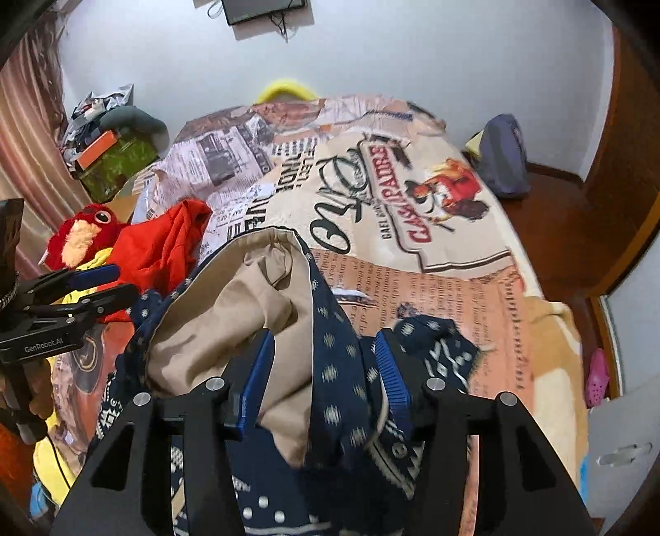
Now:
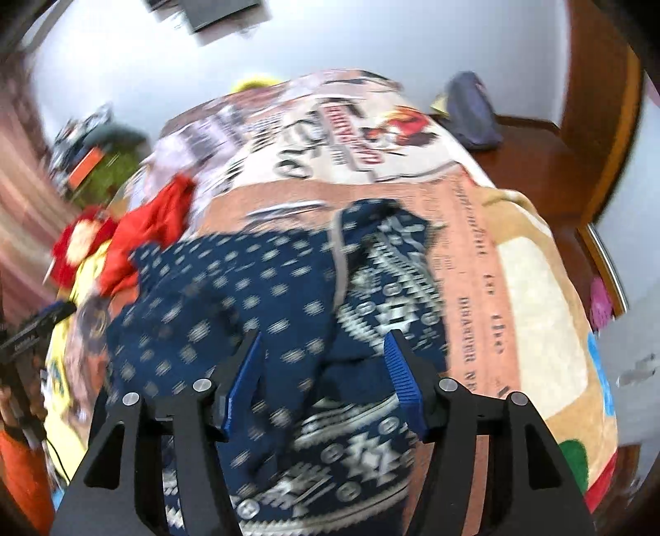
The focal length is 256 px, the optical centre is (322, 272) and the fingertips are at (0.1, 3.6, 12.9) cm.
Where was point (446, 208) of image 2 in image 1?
[495, 323]
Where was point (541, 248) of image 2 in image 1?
[570, 378]
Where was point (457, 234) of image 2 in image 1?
[501, 361]
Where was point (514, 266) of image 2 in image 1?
[544, 403]
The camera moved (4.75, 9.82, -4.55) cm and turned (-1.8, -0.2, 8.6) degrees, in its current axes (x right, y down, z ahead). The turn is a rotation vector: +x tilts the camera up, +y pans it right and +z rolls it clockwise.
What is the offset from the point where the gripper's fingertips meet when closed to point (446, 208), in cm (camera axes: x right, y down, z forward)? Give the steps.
In image 1: (495, 323)
Lens distortion: too large to triangulate
Depth by eye ~ 28.0 cm
Right of the camera ~ 15.2 cm
Down from the camera ~ -7.9 cm
From the fingertips = (right, down, depth) - fingertips = (15.2, -7.9, 28.0) - (0.1, 3.6, 12.9) = (15.1, -11.5, 15.1) cm
Would the fingertips close on that exact spot? no
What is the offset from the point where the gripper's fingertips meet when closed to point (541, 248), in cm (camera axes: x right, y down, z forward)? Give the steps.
In image 1: (570, 378)
Lens distortion: too large to triangulate
Depth by eye ~ 21.0 cm
Right of the camera ~ 25.0 cm
Down from the camera ~ -2.7 cm
From the fingertips = (right, down, depth) - fingertips = (25.0, -2.7, 21.0) - (0.1, 3.6, 12.9) = (24.9, -6.3, 8.1) cm
Would the fingertips close on that exact spot? no
